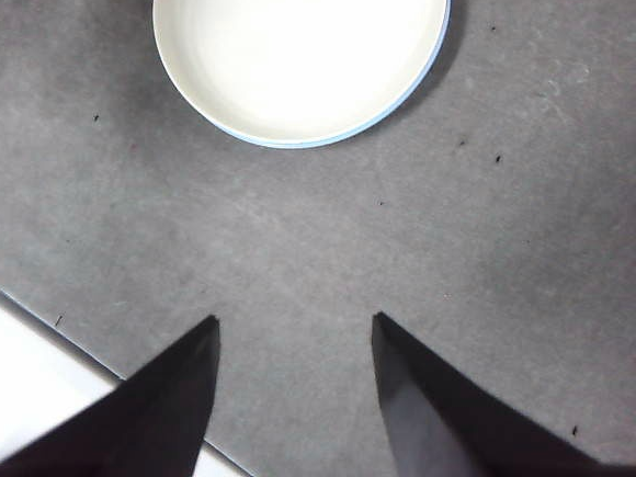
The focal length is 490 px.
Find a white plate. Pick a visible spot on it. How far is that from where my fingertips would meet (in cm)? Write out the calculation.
Where the fingertips would meet: at (297, 331), depth ~ 12.3 cm
White plate: at (302, 40), depth ~ 36.0 cm
Forward = object depth - fingertip depth = 36.0 - 12.3 = 23.7 cm
Right of the fingertips ~ 0.5 cm
Down from the fingertips ~ -15.5 cm
Straight-line distance = sqrt(forward**2 + right**2 + down**2) = sqrt(23.7**2 + 0.5**2 + (-15.5)**2) = 28.3 cm
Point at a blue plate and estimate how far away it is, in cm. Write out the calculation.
Location: (433, 55)
Edge pixels: (158, 49), (440, 49)
Span in the image = 440 - 158 = 282 px
True span ~ 19.8 cm
Depth = focal length * true span / span in the image = 490 * 19.8 / 282 = 34.4 cm
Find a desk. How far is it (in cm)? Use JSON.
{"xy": [504, 236], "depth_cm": 30.7}
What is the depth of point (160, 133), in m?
0.38
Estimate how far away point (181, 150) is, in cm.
37.3
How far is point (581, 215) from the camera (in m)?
0.30
